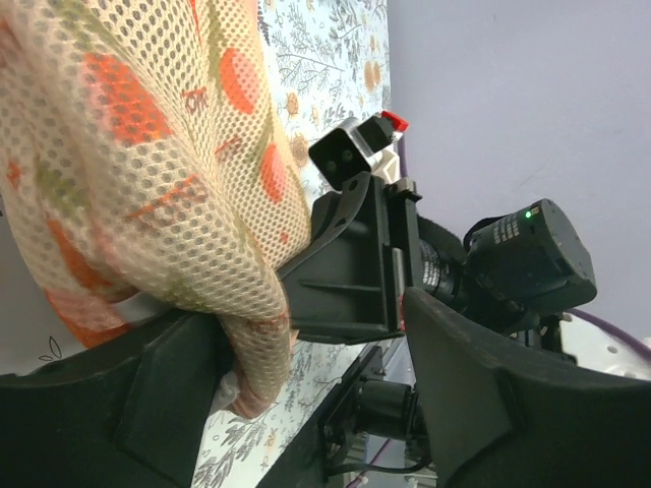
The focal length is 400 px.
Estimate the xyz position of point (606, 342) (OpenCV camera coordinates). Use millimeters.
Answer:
(221, 72, 301)

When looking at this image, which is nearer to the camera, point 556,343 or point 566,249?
point 566,249

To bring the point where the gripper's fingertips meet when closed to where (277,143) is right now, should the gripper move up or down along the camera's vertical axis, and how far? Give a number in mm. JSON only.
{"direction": "up", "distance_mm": 68}

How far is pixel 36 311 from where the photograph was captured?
151 millimetres

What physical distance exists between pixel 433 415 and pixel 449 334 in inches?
0.80

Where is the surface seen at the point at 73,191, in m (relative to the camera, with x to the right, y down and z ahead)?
(-0.057, -0.013, 0.093)

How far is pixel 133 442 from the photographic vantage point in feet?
0.20

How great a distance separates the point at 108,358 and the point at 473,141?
0.64 metres

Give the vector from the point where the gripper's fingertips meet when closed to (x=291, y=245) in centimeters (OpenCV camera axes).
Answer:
(-1.2, -1.9, 5.9)

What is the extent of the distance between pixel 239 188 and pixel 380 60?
0.48 meters

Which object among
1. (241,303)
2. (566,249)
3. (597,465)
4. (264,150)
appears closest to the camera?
(597,465)

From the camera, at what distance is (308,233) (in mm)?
221

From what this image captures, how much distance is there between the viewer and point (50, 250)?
9.1cm

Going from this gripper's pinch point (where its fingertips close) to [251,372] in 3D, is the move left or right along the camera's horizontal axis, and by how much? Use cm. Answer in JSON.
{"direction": "left", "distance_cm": 2.2}

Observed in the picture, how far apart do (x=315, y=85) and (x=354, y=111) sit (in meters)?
0.11

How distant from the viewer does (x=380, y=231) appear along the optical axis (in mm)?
235

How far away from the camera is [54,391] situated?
0.139ft

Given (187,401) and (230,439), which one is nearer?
(187,401)

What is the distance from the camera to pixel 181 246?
0.10m

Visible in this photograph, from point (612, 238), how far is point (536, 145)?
173 mm

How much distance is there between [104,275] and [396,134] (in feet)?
0.78

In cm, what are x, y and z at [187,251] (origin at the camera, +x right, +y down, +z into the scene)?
(-3.2, 0.1, 9.8)

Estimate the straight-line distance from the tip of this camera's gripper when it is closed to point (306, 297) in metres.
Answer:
0.05

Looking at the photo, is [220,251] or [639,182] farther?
[639,182]

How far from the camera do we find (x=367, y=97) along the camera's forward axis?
20.37 inches

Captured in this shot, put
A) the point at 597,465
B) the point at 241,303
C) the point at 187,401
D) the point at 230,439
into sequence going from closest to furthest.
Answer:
1. the point at 597,465
2. the point at 187,401
3. the point at 241,303
4. the point at 230,439

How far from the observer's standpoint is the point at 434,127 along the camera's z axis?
64.0 cm
